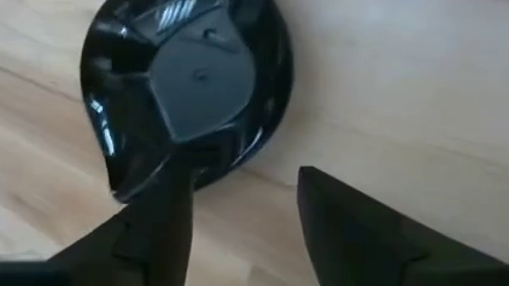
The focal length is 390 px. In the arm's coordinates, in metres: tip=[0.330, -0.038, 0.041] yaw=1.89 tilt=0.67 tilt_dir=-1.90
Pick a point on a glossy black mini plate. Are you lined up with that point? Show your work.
Glossy black mini plate: at (186, 62)
Spot straight below the gripper: (301, 166)
Gap right in the picture ≈ -0.036 m
Gap up in the picture ≈ 0.039 m
Picture right, in the arm's axes = (cos(yaw), sin(yaw)) = (cos(1.89), sin(1.89)) = (-0.314, 0.949)
Picture up, in the arm's axes = (-sin(yaw), cos(yaw)) = (-0.949, -0.314)
Move = gap right × picture right + gap up × picture up = -0.036 × (-0.314, 0.949) + 0.039 × (-0.949, -0.314) = (-0.026, -0.046) m
Goal = tip + move = (0.330, -0.038) + (-0.026, -0.046) = (0.304, -0.084) m
Length of the move = √((-0.026)² + (-0.046)²) = 0.053 m
Lined up (within 0.02 m)? 0.053 ≥ 0.02, so no
